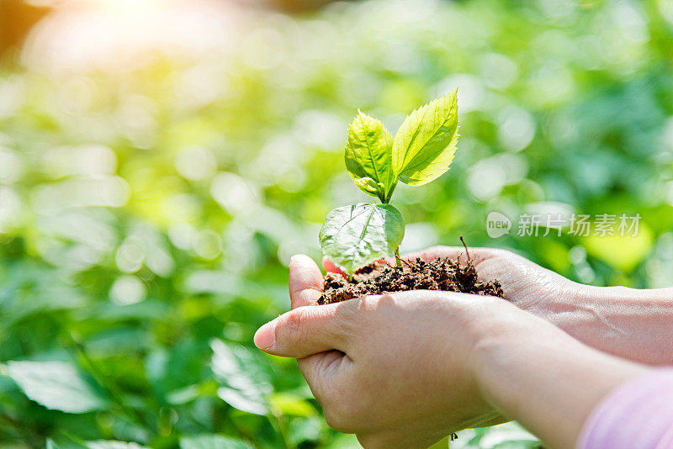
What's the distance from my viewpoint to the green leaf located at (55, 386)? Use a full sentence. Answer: The range from the camera to the green leaf located at (55, 386) is 55.6 cm.
